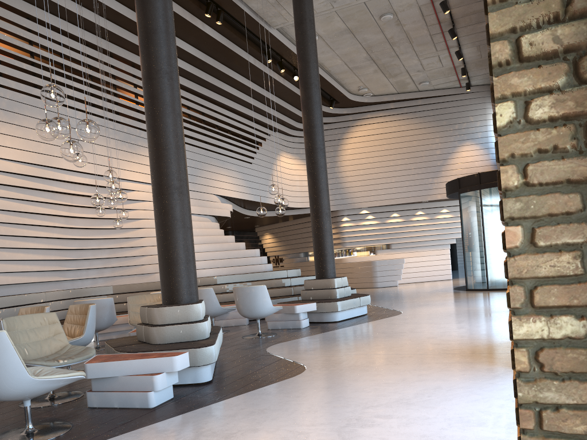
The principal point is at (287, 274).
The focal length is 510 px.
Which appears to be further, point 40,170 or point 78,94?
point 78,94

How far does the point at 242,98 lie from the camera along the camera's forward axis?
13124mm

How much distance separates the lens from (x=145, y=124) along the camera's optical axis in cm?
1014

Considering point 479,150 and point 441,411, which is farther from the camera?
point 479,150

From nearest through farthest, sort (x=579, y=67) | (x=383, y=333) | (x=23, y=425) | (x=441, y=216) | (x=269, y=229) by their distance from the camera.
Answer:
(x=579, y=67)
(x=23, y=425)
(x=383, y=333)
(x=441, y=216)
(x=269, y=229)

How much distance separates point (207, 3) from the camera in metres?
9.30

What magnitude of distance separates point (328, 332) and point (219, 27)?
22.6 feet

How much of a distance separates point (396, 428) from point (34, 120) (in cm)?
736

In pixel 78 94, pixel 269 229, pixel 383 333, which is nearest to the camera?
pixel 383 333

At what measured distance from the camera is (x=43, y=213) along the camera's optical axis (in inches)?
321

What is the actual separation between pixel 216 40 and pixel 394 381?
29.1 feet

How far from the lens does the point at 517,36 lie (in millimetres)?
1436

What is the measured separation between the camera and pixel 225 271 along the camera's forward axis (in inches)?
423

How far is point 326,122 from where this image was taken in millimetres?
16620

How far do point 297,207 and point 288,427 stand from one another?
14.0 meters

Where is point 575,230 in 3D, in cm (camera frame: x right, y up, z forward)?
(79, 12, 139)

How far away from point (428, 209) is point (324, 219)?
9244 mm

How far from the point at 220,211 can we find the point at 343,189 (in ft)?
19.3

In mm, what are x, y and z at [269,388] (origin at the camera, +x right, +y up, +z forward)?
(-148, -945, 4185)

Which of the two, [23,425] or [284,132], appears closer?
[23,425]

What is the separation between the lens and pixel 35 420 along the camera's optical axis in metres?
3.84

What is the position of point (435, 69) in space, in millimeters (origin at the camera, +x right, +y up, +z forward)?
(4176, 5776, 14229)

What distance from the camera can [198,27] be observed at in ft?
32.2
